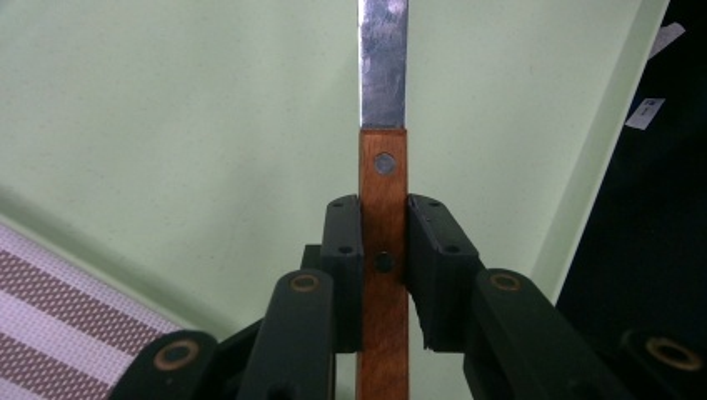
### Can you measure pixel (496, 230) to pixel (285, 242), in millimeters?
103

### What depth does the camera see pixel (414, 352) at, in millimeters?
159

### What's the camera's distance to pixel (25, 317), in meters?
0.125

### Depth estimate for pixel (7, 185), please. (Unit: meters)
0.135

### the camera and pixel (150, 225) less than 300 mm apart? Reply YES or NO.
YES

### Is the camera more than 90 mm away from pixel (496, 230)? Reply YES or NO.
YES

